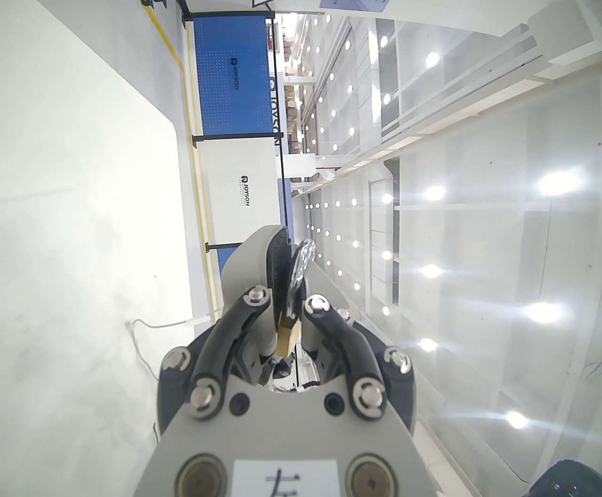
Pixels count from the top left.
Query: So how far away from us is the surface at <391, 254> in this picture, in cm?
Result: roughly 481.0 centimetres
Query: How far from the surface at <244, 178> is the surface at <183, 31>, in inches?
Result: roughly 68.5 inches
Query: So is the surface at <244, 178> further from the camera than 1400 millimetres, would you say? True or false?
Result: true
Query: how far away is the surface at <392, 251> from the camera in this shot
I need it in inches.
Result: roughly 187.9 inches
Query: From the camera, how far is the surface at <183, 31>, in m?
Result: roughly 2.339 metres
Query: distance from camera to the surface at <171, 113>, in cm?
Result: roughly 209.5 centimetres
